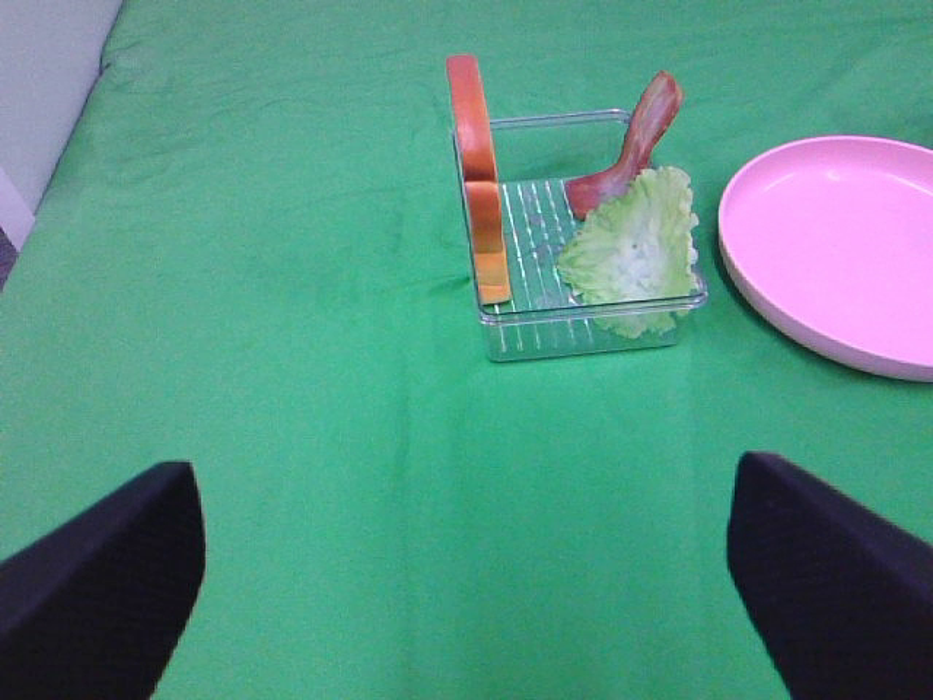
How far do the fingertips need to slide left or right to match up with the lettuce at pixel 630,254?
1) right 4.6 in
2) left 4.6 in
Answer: 1
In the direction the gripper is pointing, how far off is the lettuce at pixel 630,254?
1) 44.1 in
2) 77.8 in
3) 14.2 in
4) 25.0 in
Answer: 3
